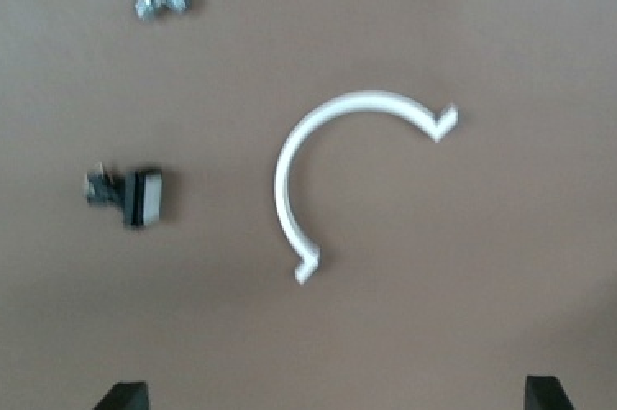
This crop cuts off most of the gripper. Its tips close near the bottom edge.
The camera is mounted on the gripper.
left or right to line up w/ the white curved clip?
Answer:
Right.
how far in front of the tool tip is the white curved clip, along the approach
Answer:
379mm.
